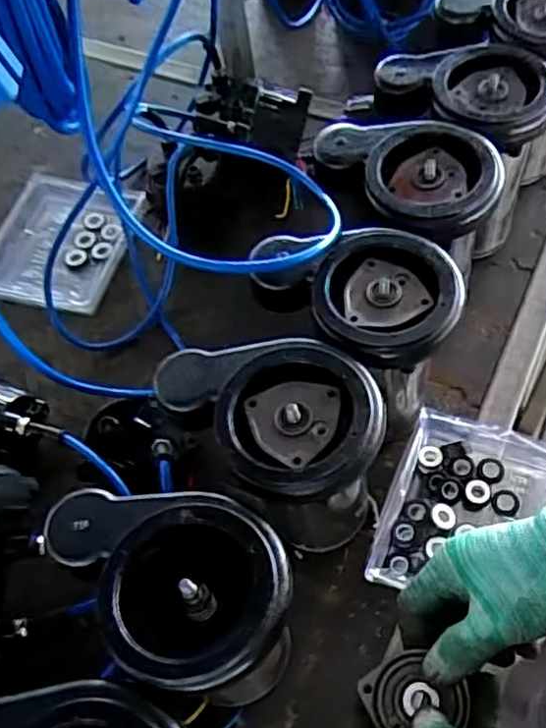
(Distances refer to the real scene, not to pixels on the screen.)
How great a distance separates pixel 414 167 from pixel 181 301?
28.9cm

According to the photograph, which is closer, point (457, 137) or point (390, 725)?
point (390, 725)

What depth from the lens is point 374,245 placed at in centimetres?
52.5

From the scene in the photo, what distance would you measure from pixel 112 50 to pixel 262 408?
27.41 inches

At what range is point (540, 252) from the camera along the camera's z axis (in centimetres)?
73.6

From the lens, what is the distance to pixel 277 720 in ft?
1.68

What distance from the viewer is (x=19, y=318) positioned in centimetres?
76.6

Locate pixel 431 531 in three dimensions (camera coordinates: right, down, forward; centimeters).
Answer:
(14.2, 14.9, 56.6)

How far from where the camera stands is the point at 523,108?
0.59 metres

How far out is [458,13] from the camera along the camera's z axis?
675 mm

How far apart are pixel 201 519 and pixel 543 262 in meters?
0.51

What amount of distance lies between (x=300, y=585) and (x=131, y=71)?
75.6 cm

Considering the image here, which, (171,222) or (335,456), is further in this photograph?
(171,222)

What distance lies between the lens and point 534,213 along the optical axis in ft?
2.48

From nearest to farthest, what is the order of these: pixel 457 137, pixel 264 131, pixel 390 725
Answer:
pixel 390 725, pixel 457 137, pixel 264 131

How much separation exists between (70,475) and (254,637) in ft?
1.01

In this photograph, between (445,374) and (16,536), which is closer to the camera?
(16,536)

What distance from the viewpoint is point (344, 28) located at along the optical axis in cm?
94.6

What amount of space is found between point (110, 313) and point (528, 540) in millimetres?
535

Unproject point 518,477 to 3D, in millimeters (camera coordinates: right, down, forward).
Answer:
(231, 107, 594)

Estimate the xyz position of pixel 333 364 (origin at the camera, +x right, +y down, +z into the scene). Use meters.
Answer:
(0.044, 0.002, 0.469)

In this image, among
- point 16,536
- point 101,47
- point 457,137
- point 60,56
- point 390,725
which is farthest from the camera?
point 101,47

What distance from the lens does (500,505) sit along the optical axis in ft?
1.88
